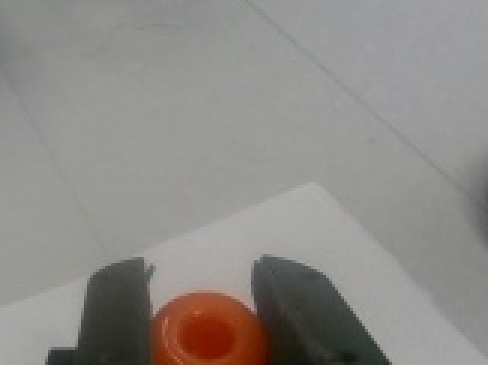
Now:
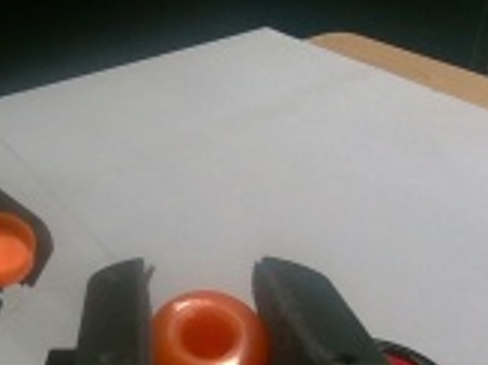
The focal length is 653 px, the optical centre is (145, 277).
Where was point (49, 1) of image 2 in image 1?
out of view
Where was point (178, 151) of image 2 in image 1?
out of view
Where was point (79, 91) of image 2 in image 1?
out of view
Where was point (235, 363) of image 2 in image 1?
moved
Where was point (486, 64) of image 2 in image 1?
out of view
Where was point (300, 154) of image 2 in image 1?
out of view
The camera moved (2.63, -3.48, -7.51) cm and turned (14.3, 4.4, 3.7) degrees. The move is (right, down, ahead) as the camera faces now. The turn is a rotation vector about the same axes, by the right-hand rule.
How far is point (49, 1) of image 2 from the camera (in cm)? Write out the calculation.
Same point in image 1: out of view, so can't triangulate
Depth ≈ 65.4 cm
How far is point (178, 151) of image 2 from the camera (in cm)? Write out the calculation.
Same point in image 1: out of view, so can't triangulate
Depth ≈ 42.7 cm
